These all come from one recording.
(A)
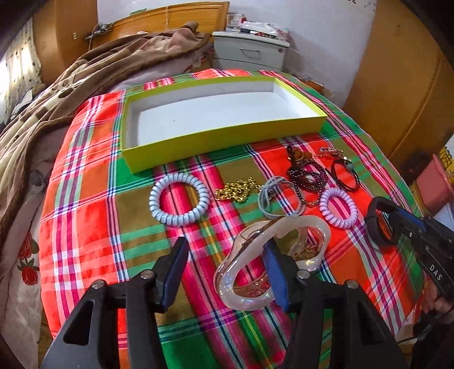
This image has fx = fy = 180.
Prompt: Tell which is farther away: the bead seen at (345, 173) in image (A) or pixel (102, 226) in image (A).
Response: The bead seen at (345, 173) in image (A)

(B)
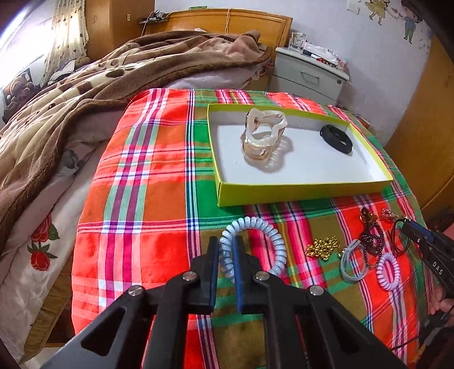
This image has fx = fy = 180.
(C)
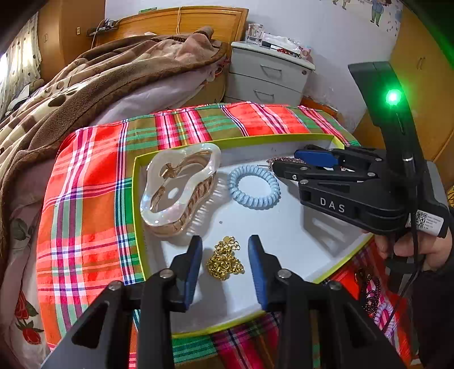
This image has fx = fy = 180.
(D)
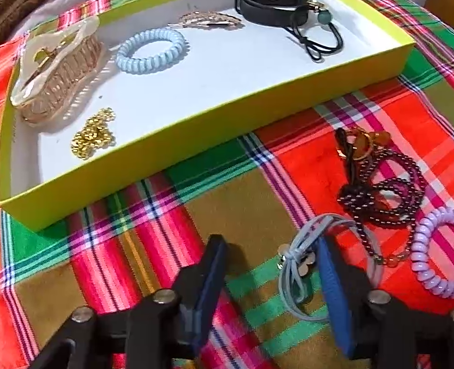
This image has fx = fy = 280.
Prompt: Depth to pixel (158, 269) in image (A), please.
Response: 8.2 cm

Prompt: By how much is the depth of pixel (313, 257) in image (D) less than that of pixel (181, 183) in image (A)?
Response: 4.9 cm

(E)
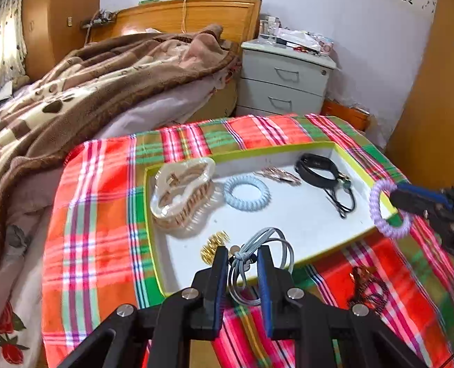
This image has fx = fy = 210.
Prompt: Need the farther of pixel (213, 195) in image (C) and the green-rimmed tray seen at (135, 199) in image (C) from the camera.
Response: Pixel (213, 195) in image (C)

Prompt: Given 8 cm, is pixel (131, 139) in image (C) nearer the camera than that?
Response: No

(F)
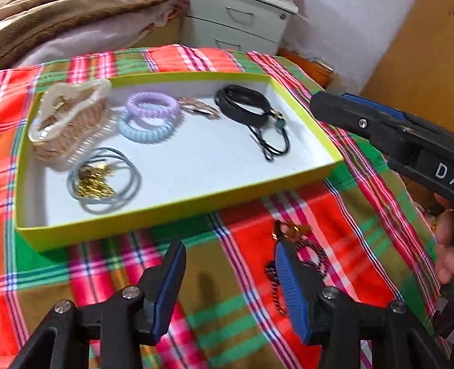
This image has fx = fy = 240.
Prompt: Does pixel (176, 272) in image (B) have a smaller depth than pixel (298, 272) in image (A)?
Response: No

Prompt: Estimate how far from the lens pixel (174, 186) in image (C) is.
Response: 16.7 cm

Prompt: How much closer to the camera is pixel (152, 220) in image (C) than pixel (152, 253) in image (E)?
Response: 5.1 cm

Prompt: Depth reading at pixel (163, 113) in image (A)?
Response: 23.4 cm

